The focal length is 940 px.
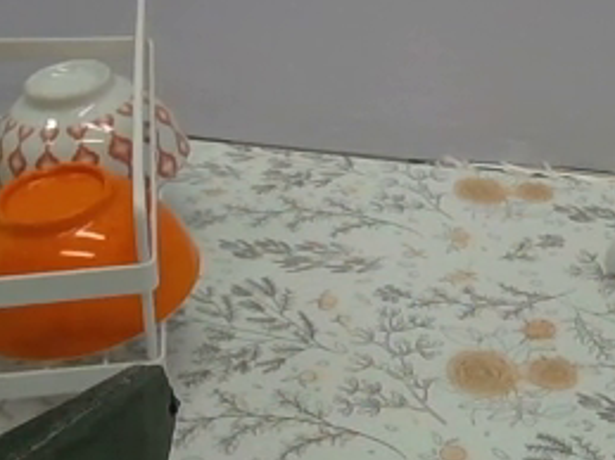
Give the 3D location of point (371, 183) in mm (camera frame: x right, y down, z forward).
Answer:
(48, -34, 689)

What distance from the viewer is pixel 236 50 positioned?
2.417 ft

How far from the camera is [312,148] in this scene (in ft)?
2.521

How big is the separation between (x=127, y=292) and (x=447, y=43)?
378 millimetres

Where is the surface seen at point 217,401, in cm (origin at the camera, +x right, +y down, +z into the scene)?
(-4.6, 9.0, 49.7)

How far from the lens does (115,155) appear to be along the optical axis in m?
0.547

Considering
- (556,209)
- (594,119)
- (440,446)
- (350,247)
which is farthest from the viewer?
(594,119)

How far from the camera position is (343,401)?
496 millimetres

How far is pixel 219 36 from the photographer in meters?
0.732

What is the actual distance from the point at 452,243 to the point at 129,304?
0.846 ft

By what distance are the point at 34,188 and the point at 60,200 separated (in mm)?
22

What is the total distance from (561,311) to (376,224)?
14.6cm

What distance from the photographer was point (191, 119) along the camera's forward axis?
2.545ft

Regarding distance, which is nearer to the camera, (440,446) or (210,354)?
(440,446)

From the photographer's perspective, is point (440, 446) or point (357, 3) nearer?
point (440, 446)

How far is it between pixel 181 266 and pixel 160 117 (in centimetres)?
13.0

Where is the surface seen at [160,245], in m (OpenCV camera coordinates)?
(-0.069, 0.008, 0.461)

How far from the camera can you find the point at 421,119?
0.738 meters

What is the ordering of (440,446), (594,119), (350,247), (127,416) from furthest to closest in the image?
(594,119), (350,247), (440,446), (127,416)

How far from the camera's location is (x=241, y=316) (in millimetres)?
556

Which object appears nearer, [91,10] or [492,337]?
[492,337]

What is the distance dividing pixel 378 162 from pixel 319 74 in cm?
8.3

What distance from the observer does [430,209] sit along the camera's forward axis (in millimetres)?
658
